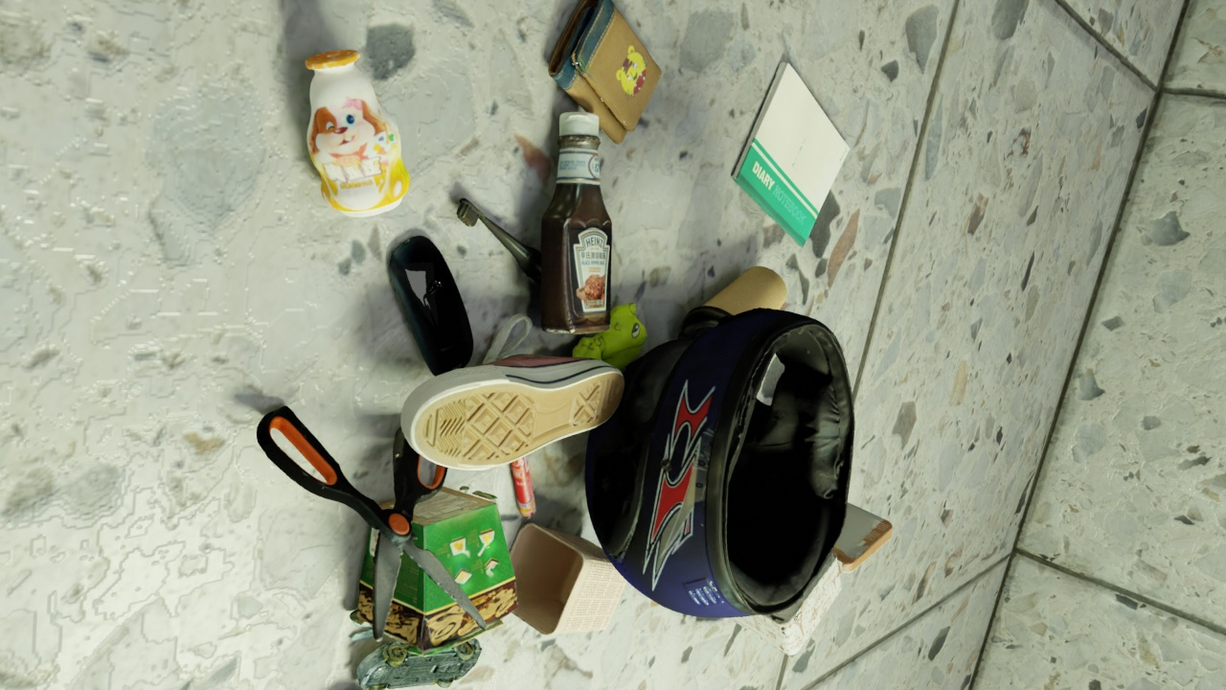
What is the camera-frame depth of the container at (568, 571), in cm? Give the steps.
Edge pixels: (515, 579), (625, 580)
True size across the line of sight: about 11.6 cm
Size in pixels = sqrt((625 - 515)^2 + (580 - 579)^2) = 110 px
Focal length: about 880 px
Distance = focal length * true size / size in pixels = 880 * 11.6 / 110 = 92.8 cm
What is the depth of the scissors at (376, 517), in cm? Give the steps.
Edge pixels: (262, 419), (485, 628)
True size across the line of sight: about 23.5 cm
Size in pixels = sqrt((485 - 262)^2 + (628 - 419)^2) = 306 px
Distance = focal length * true size / size in pixels = 880 * 23.5 / 306 = 67.6 cm
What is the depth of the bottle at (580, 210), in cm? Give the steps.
Edge pixels: (576, 112), (575, 335)
True size across the line of sight: about 20.2 cm
Size in pixels = sqrt((576 - 575)^2 + (335 - 112)^2) = 223 px
Distance = focal length * true size / size in pixels = 880 * 20.2 / 223 = 79.7 cm
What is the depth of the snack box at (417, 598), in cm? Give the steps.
Edge pixels: (359, 577), (515, 577)
True size across the line of sight: about 13.6 cm
Size in pixels = 515 - 359 = 156 px
Distance = focal length * true size / size in pixels = 880 * 13.6 / 156 = 76.7 cm
